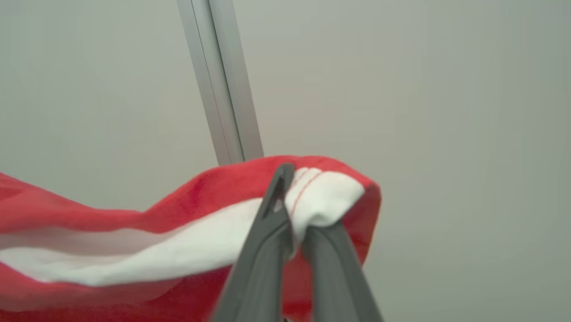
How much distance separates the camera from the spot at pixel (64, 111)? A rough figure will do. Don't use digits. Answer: Four hundred forty-six millimetres
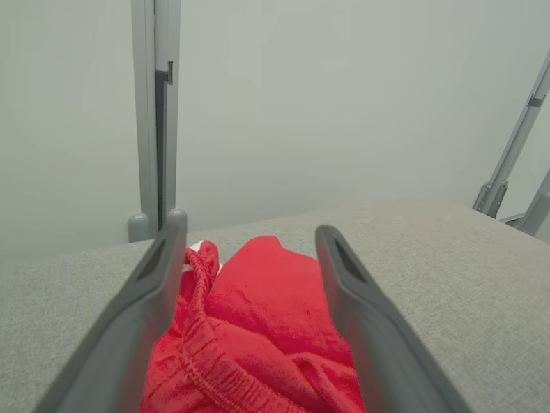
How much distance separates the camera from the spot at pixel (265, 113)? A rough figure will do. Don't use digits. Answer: Five hundred fifty-four millimetres
